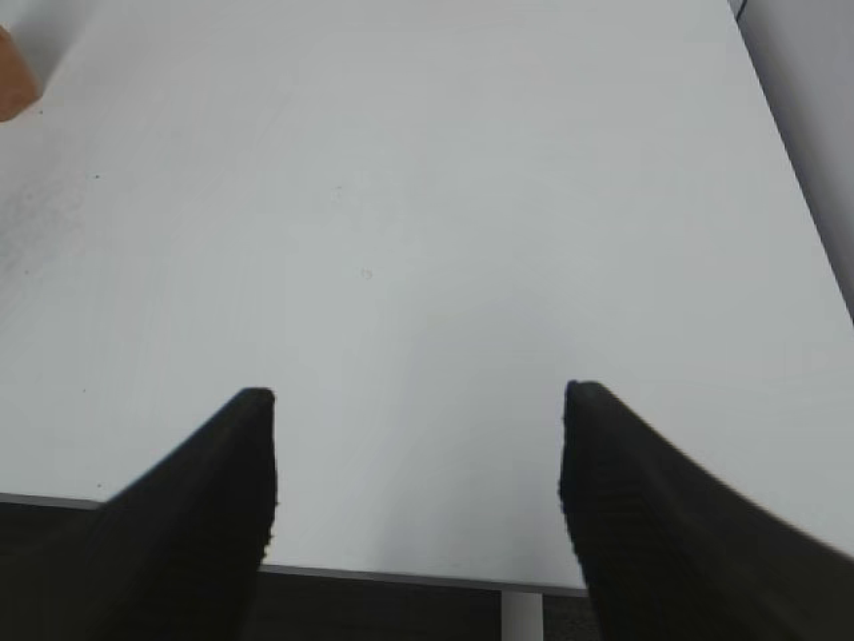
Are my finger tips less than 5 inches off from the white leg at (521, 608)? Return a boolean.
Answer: False
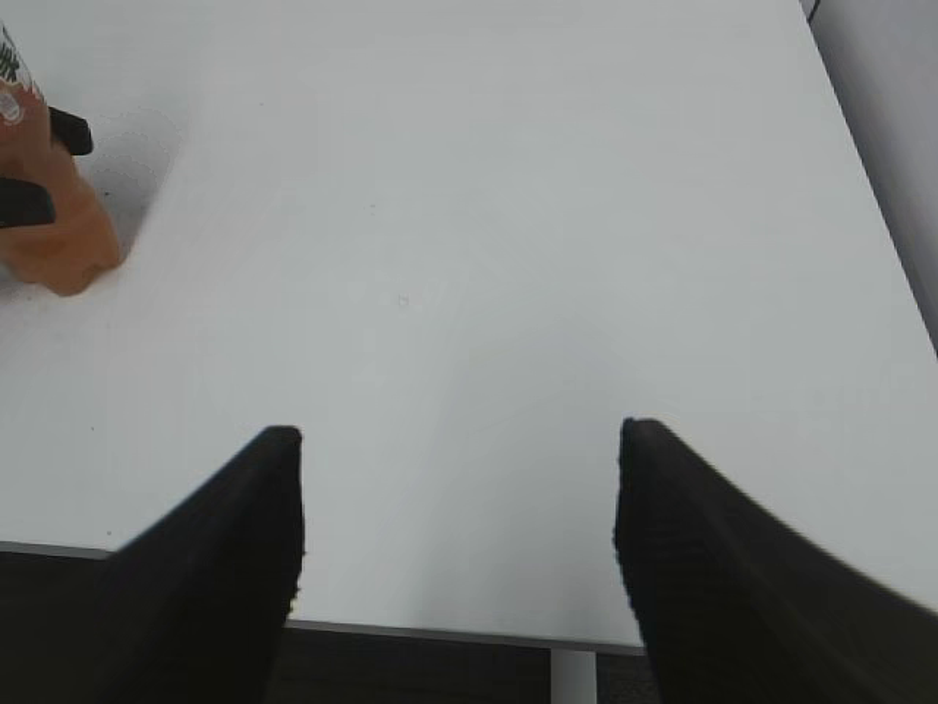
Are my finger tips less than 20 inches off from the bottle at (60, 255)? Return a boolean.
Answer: True
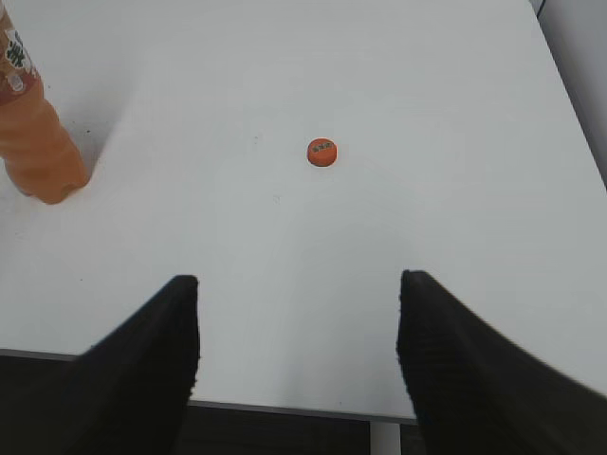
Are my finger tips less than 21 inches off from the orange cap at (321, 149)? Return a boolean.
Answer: True
